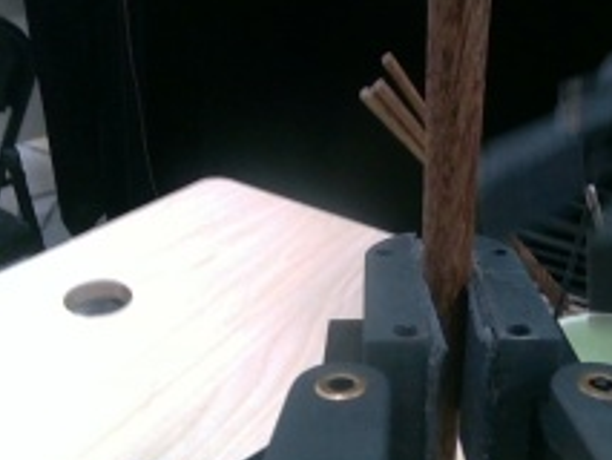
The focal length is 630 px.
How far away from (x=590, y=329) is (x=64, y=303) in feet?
1.253

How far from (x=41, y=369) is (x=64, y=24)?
1.159 m

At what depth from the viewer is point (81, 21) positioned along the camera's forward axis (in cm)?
143.0

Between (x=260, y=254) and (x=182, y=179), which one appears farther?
(x=182, y=179)

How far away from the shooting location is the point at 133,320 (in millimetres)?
486

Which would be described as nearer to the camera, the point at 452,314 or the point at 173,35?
the point at 452,314

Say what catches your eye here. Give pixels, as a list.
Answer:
- chopstick (458, 76)

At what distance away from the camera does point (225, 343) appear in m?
0.468

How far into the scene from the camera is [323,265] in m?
0.577

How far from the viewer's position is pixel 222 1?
1.358 m

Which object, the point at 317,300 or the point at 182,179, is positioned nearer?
the point at 317,300

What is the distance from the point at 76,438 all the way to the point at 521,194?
1.062 feet

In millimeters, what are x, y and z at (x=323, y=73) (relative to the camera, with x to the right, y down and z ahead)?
(39, -318, 1280)

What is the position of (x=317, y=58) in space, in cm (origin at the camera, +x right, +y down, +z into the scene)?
(2.8, -34.5, 127.4)

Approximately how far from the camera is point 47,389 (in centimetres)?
41.6

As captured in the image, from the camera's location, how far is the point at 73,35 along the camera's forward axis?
1.431m

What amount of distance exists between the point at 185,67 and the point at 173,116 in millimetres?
139

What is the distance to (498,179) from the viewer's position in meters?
0.148
